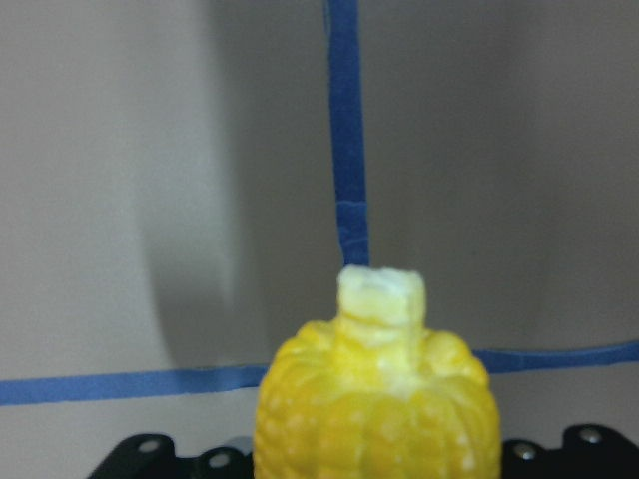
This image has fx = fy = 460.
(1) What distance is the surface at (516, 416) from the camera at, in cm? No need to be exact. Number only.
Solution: 17
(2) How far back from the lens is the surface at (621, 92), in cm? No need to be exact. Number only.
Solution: 14
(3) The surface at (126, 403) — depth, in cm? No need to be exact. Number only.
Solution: 17
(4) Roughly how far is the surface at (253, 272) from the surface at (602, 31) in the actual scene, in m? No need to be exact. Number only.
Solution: 0.13
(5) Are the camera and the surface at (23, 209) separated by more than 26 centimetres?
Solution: no
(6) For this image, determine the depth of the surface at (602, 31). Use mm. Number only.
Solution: 138
